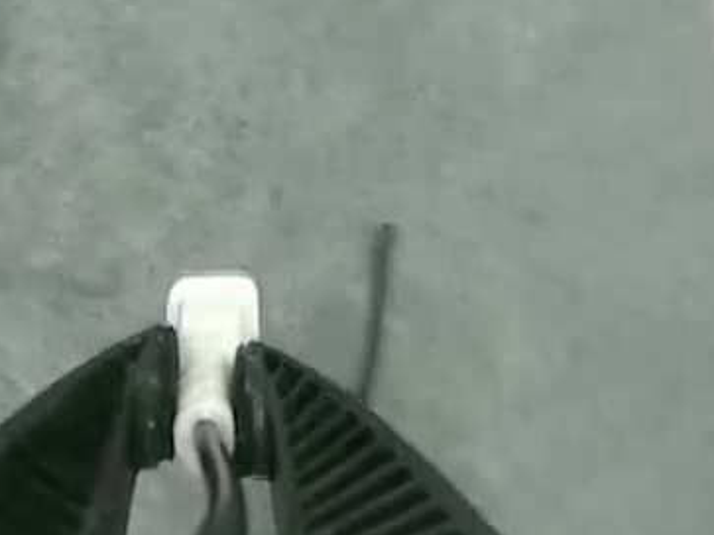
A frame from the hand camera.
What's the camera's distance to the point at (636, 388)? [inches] 14.7 inches
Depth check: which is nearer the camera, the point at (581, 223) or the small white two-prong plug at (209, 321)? the small white two-prong plug at (209, 321)
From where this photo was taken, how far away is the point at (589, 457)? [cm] 36.0 centimetres
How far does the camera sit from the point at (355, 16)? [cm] 30.8 centimetres
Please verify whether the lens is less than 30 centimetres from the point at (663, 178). no
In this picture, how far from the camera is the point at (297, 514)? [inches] 3.8 inches
